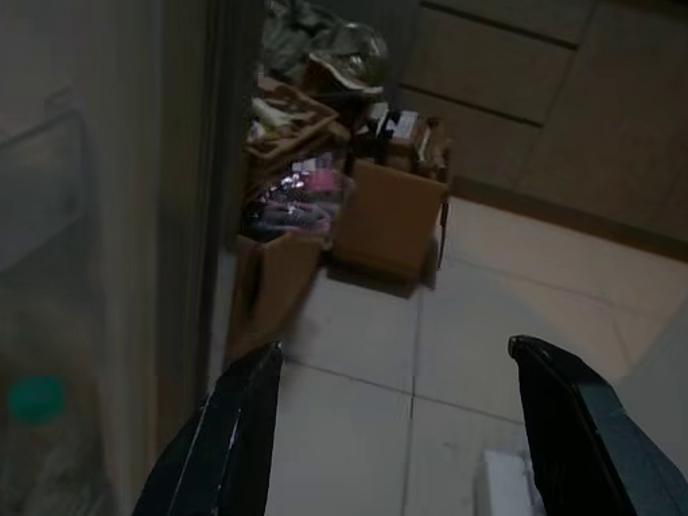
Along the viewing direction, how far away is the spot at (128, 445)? Looks like 14.8 inches.
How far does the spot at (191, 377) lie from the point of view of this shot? Close to 14.0 inches.
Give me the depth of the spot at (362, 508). The depth is 33.2 inches.
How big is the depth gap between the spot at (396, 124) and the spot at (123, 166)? It's 33.3 inches farther away.
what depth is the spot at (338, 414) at 37.9 inches.
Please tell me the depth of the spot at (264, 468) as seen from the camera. 3.7 inches or so.
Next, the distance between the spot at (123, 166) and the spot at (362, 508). 29.3 inches or so.
